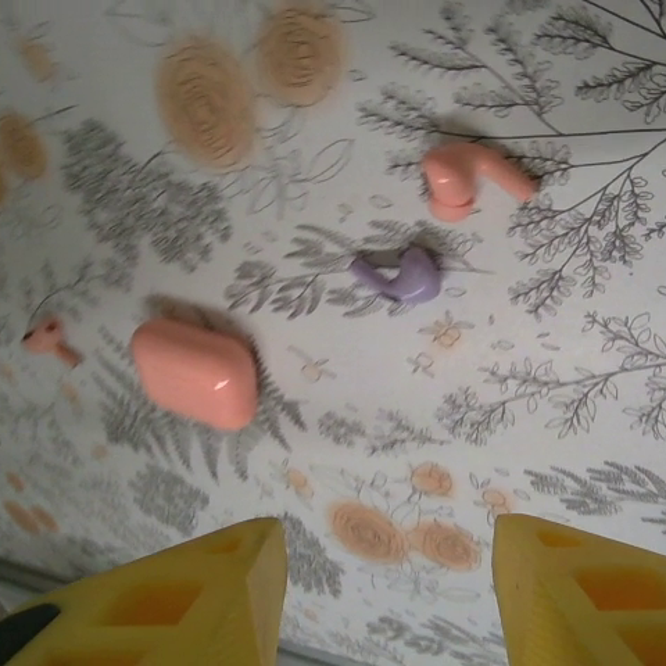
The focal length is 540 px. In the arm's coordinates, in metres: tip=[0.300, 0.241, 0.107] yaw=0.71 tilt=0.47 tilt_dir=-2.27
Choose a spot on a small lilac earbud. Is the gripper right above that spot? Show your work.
Small lilac earbud: at (401, 275)
Where the gripper would land: (521, 309)
Gap right in the picture ≈ -0.035 m
Gap up in the picture ≈ 0.010 m
Picture right, in the arm's axes = (cos(yaw), sin(yaw)) = (cos(0.71), sin(0.71)) = (0.758, 0.652)
Picture up, in the arm's axes = (-sin(yaw), cos(yaw)) = (-0.652, 0.758)
Move = gap right × picture right + gap up × picture up = -0.035 × (0.758, 0.652) + 0.010 × (-0.652, 0.758) = (-0.033, -0.015) m
Goal = tip + move = (0.300, 0.241) + (-0.033, -0.015) = (0.267, 0.226) m
Length of the move = √((-0.033)² + (-0.015)²) = 0.036 m
Lined up (within 0.02 m)? 0.036 ≥ 0.02, so no
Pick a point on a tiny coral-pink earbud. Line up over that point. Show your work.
Tiny coral-pink earbud: at (471, 178)
Where the gripper would land: (521, 309)
Gap right in the picture ≈ -0.015 m
Gap up in the picture ≈ 0.041 m
Picture right, in the arm's axes = (cos(yaw), sin(yaw)) = (cos(0.71), sin(0.71)) = (0.758, 0.652)
Picture up, in the arm's axes = (-sin(yaw), cos(yaw)) = (-0.652, 0.758)
Move = gap right × picture right + gap up × picture up = -0.015 × (0.758, 0.652) + 0.041 × (-0.652, 0.758) = (-0.038, 0.021) m
Goal = tip + move = (0.300, 0.241) + (-0.038, 0.021) = (0.262, 0.262) m
Length of the move = √((-0.038)² + 0.021²) = 0.043 m
Lined up before moving (within 0.02 m)? 0.043 ≥ 0.02, so no
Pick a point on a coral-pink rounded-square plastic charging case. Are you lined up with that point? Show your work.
Coral-pink rounded-square plastic charging case: at (194, 372)
Where the gripper would land: (521, 309)
Gap right in the picture ≈ -0.122 m
Gap up in the picture ≈ -0.044 m
Picture right, in the arm's axes = (cos(yaw), sin(yaw)) = (cos(0.71), sin(0.71)) = (0.758, 0.652)
Picture up, in the arm's axes = (-sin(yaw), cos(yaw)) = (-0.652, 0.758)
Move = gap right × picture right + gap up × picture up = -0.122 × (0.758, 0.652) + (-0.044) × (-0.652, 0.758) = (-0.064, -0.113) m
Goal = tip + move = (0.300, 0.241) + (-0.064, -0.113) = (0.236, 0.128) m
Length of the move = √((-0.064)² + (-0.113)²) = 0.130 m
Lined up (within 0.02 m)? 0.130 ≥ 0.02, so no
